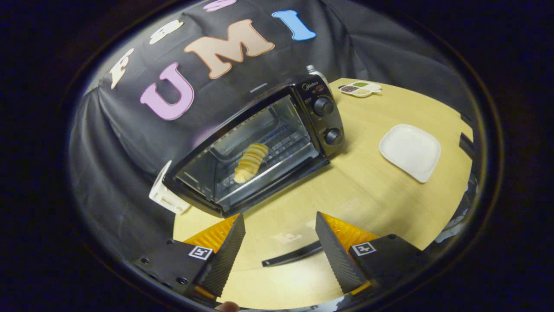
width (the ridged pastry)	41 millimeters
the tabletop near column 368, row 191–the toaster oven near column 259, row 147 distance	231 millimeters
viewer distance to the ridged pastry	257 millimeters
